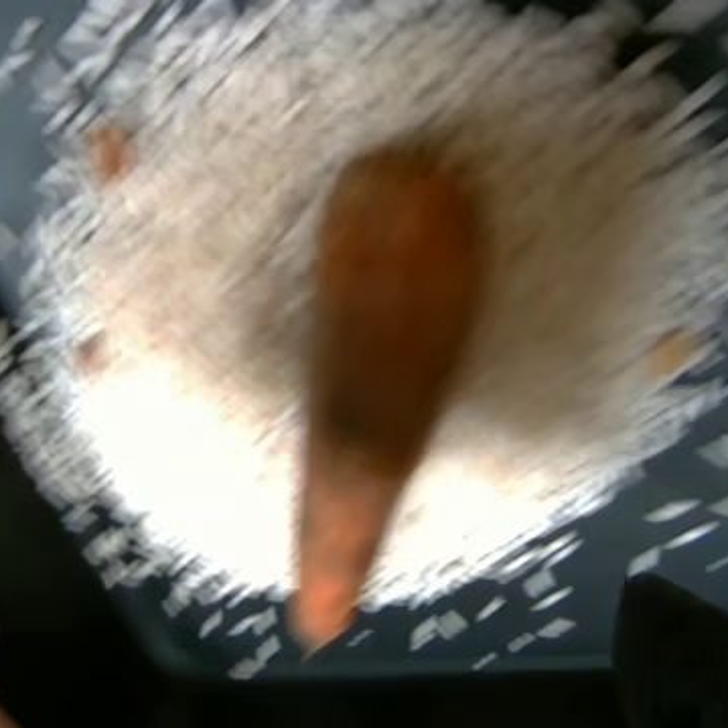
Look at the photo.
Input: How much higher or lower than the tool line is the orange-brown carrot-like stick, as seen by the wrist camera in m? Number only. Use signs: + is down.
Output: -0.045
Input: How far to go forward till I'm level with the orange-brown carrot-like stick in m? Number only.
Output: 0.031
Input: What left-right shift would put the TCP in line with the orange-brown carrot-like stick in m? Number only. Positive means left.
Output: -0.015
